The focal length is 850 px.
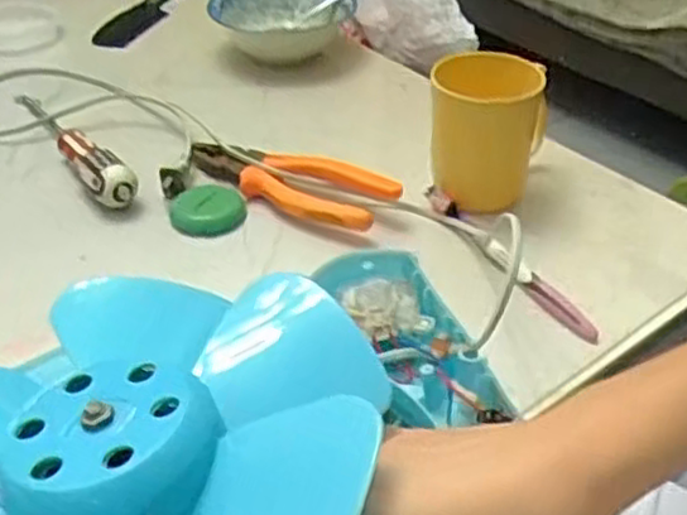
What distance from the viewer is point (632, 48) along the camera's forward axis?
4.724 feet

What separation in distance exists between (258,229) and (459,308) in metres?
0.166

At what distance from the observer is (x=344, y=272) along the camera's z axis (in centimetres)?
53.5

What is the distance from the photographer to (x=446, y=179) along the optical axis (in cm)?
67.1

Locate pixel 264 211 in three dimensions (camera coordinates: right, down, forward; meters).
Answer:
(-0.062, -0.036, 0.673)

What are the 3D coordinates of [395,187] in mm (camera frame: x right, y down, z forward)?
(40, -54, 655)

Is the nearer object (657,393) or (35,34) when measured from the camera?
(657,393)

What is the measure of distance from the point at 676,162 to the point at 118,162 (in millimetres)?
1168

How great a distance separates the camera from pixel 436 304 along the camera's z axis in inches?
19.37

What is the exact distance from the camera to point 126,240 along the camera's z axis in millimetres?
656

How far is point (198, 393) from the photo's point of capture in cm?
34.5

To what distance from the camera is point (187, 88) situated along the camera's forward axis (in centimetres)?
85.3

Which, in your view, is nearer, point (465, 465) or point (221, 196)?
point (465, 465)

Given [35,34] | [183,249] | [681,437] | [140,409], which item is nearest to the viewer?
[681,437]

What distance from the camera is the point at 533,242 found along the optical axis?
2.080 ft

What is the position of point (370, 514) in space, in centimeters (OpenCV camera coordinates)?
(1.0, 9.3, 30.7)

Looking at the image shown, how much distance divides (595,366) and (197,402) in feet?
0.978

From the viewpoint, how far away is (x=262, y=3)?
0.946 m

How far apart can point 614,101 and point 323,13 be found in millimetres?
811

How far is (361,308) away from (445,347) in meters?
0.066

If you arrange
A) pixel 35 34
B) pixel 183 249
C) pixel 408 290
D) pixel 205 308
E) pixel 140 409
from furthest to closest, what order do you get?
1. pixel 35 34
2. pixel 183 249
3. pixel 408 290
4. pixel 205 308
5. pixel 140 409

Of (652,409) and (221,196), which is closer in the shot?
(652,409)

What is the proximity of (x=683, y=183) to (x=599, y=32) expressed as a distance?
0.311 m
